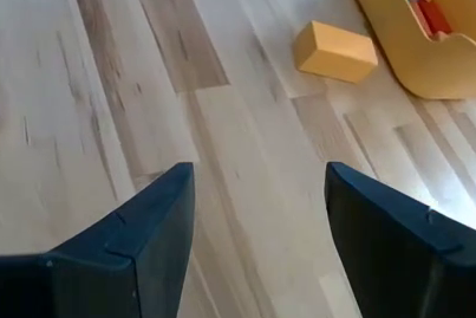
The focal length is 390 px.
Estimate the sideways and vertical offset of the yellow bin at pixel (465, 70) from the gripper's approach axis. Right 18.1 cm and down 2.1 cm.
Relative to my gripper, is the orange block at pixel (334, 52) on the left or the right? Right.
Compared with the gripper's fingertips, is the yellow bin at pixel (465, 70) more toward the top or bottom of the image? Top.
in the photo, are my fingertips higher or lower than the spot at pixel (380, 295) Higher.
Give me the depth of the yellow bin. About 30.9 cm.
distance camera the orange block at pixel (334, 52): About 29.4 cm.
